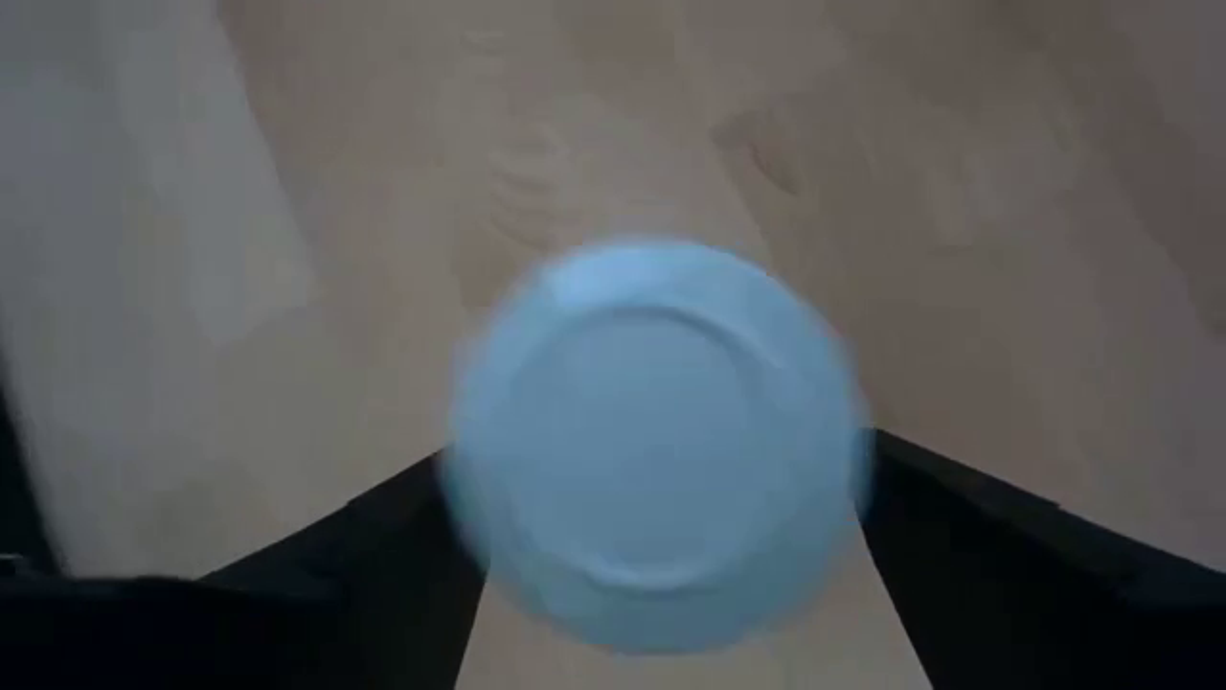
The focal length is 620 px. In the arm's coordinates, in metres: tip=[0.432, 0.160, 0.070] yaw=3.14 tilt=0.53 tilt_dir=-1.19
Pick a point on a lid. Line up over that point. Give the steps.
Lid: pixel (652, 441)
Where the gripper would land: (678, 452)
Offset right in the picture ≈ 0.000 m
Offset up in the picture ≈ 0.003 m
Picture right, in the arm's axes = (cos(yaw), sin(yaw)) = (cos(3.14), sin(3.14)) = (-1.000, 0.002)
Picture up, in the arm's axes = (-sin(yaw), cos(yaw)) = (-0.002, -1.000)
Move = offset right × picture right + offset up × picture up = 0.000 × (-1.000, 0.002) + 0.003 × (-0.002, -1.000) = (0.000, -0.003) m
Target = tip + move = (0.432, 0.160) + (0.000, -0.003) = (0.432, 0.157) m
Distance to move = √(0.000² + (-0.003)²) = 0.003 m
Lined up already (within 0.02 m)? 0.003 < 0.02, so yes
